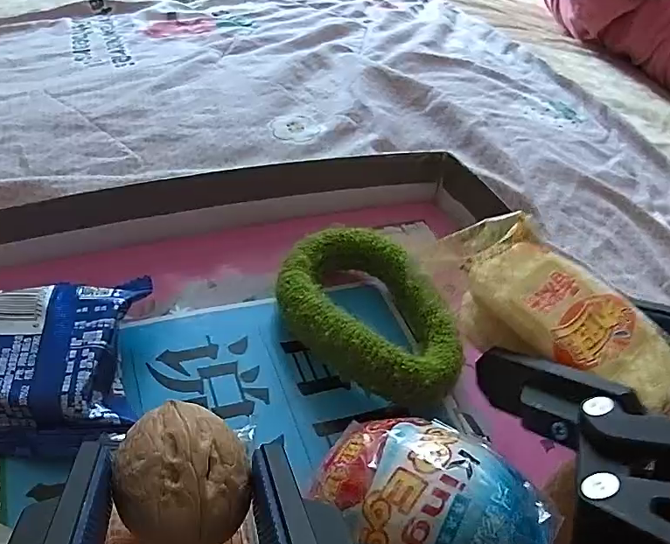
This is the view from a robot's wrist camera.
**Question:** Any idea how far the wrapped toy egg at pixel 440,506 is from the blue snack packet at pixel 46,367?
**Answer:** about 12.6 centimetres

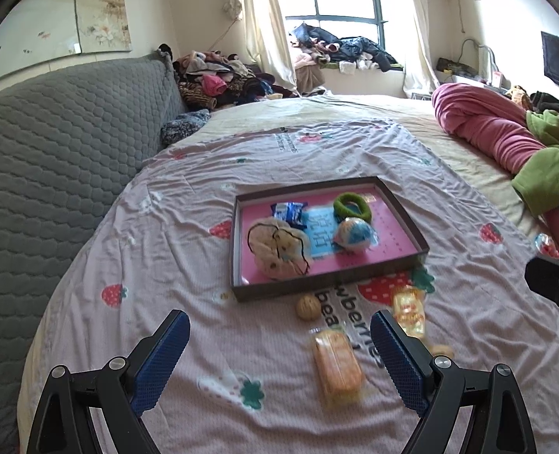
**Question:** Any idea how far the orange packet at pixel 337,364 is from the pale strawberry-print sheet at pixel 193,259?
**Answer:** about 29.8 centimetres

